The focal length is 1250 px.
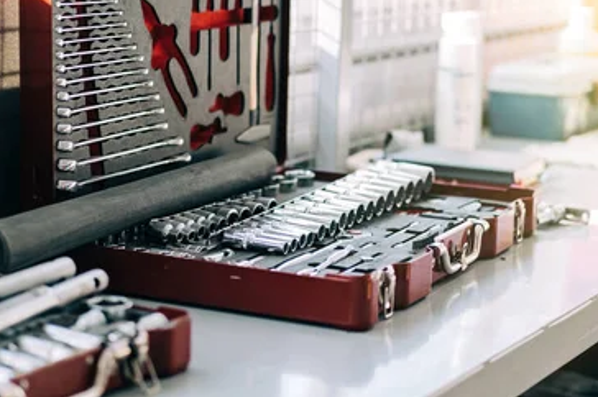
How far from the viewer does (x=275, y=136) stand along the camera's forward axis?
1.93m

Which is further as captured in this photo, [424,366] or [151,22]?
[151,22]

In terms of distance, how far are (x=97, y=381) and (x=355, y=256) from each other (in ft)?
1.51

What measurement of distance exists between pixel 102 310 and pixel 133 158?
1.50 ft

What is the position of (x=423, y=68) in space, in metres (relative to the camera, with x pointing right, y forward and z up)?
(0.27, 2.72, 0.28)

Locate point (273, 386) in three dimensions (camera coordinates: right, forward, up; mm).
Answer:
(-24, 1171, -175)

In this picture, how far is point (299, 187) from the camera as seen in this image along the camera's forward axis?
1.81 m

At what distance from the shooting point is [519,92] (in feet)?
8.75

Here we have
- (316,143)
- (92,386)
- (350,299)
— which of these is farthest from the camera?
(316,143)

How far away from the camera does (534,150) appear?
8.44 feet

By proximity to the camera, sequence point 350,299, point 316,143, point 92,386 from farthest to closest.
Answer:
point 316,143, point 350,299, point 92,386

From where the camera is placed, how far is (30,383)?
3.31 feet

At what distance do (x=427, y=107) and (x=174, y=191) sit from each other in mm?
1318

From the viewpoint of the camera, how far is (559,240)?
5.91 feet

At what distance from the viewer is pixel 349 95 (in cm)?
231

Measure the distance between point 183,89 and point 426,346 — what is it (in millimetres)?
578

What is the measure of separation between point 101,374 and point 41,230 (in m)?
0.32

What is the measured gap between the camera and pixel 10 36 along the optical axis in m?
1.53

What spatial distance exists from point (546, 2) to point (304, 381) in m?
2.33

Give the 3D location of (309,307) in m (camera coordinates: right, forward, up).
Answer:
(0.01, 1.34, -0.12)

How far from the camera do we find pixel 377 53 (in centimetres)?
252

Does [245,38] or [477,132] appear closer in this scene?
[245,38]
